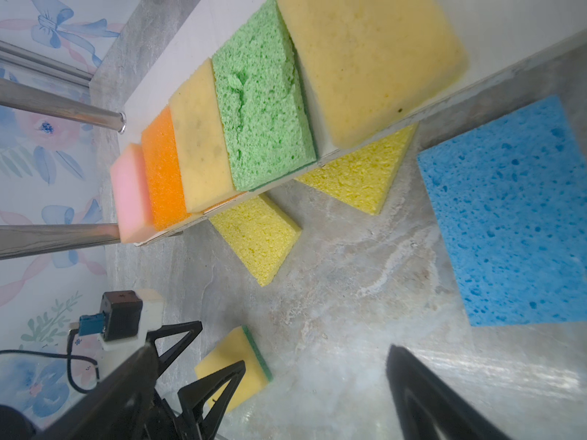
1. Give the horizontal offset in the image from the fingertips to the bright yellow sponge near x=237, y=347. I need it in inches.
1.9 left
2. The mustard yellow sponge near x=259, y=231: left or right of the hand?
left
3. distance from fingertips to the pink sponge near x=127, y=171? I need it in inches.
11.7
4. Relative to my fingertips, how far to the side is the blue sponge near x=540, y=263? I need it in inches.
6.3 right
